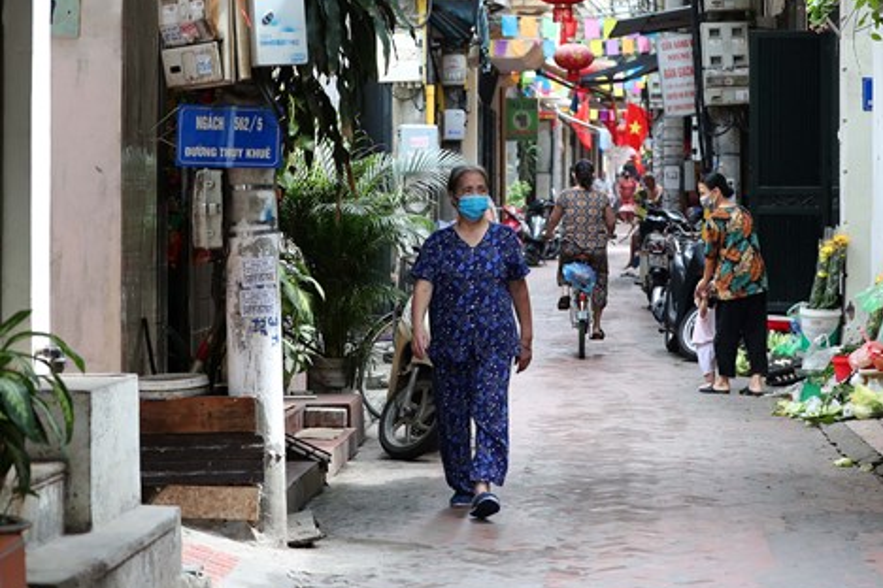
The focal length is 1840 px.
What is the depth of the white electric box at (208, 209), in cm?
887.5
